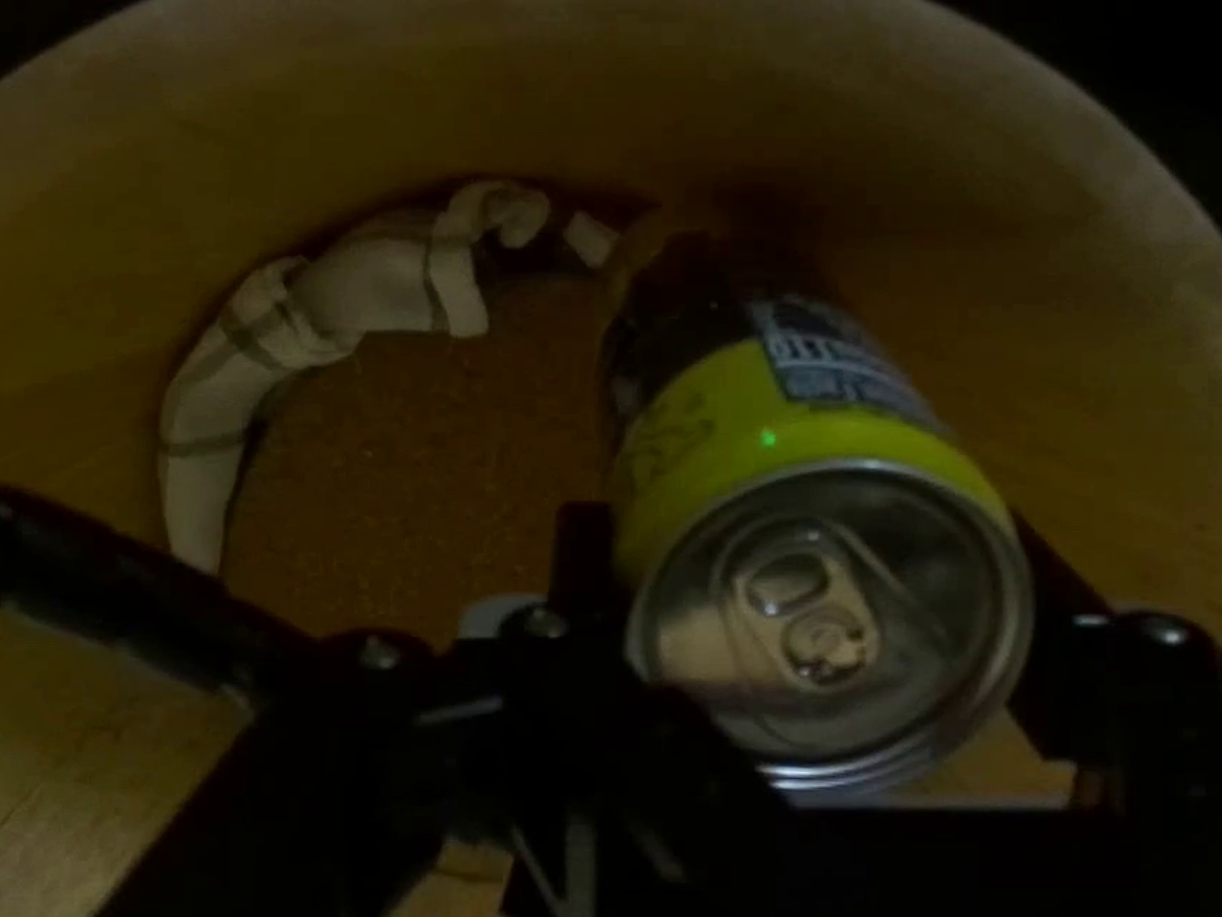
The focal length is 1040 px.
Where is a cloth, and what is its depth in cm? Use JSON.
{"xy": [395, 279], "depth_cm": 24.8}
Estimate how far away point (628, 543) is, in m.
0.144
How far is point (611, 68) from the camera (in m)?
0.163
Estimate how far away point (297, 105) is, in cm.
17.2
